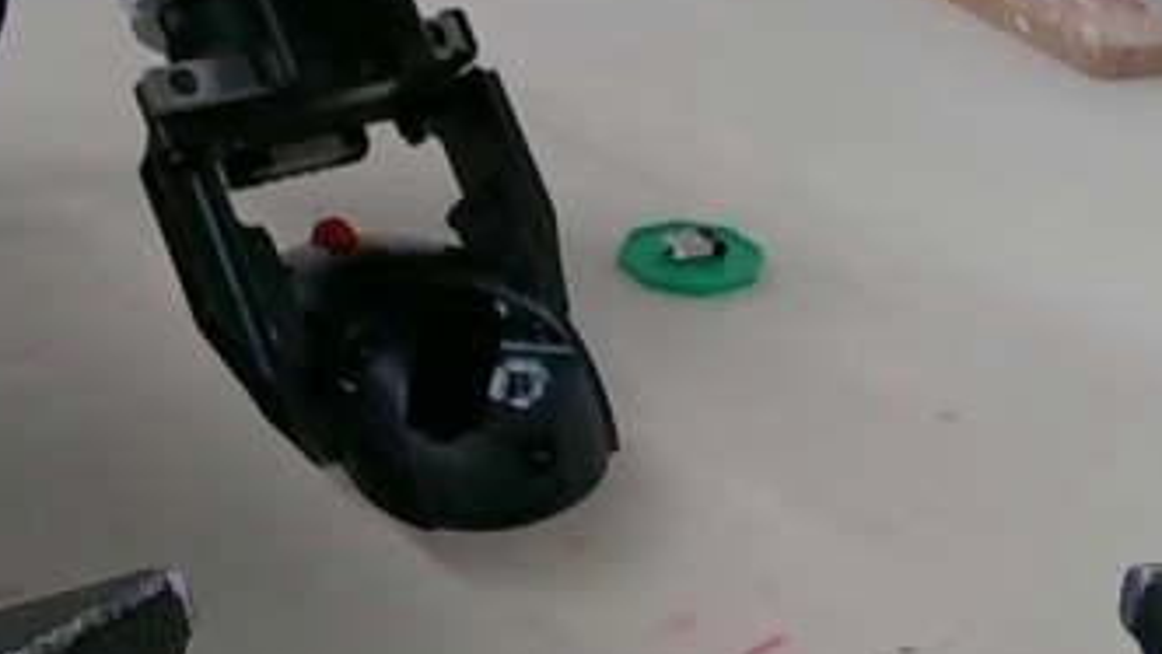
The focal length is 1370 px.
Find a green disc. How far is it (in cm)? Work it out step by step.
Location: (687, 257)
Opposite edges: (621, 258), (761, 258)
Span in pixels = 761 − 621 = 140 px
Actual span ≈ 4.5 cm
Distance from the camera = focal length × actual span ÷ span in pixels = 1370 × 4.5 ÷ 140 = 44.0 cm
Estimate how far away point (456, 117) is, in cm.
32.7
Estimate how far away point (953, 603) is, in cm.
30.9
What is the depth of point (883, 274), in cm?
44.0
